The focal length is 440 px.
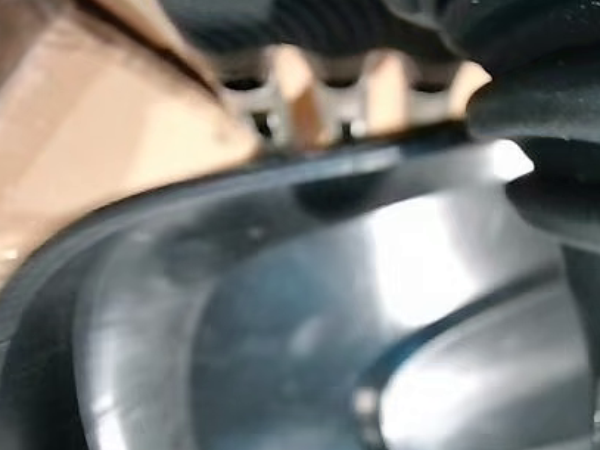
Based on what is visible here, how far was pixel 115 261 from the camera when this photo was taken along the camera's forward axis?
19.6 centimetres

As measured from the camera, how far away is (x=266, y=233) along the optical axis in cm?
18.4

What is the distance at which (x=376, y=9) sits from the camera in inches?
3.29

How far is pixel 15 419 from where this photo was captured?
175mm

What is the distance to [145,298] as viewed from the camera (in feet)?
0.669

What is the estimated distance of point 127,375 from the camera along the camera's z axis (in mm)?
209
